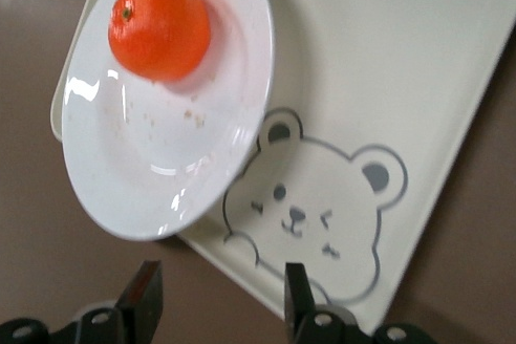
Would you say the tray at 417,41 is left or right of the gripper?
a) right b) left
a
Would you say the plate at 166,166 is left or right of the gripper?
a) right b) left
b
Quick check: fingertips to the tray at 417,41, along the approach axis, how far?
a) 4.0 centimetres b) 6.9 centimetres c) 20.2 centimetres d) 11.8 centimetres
b
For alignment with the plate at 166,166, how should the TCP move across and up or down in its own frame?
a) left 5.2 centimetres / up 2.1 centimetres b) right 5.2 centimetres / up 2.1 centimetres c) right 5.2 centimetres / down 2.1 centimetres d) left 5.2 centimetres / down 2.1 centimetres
a
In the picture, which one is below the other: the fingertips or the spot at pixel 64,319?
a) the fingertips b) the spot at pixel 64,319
b
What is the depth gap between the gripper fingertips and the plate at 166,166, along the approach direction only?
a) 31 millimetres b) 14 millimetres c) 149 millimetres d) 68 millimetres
c
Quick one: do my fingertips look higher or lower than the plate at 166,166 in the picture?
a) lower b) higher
a
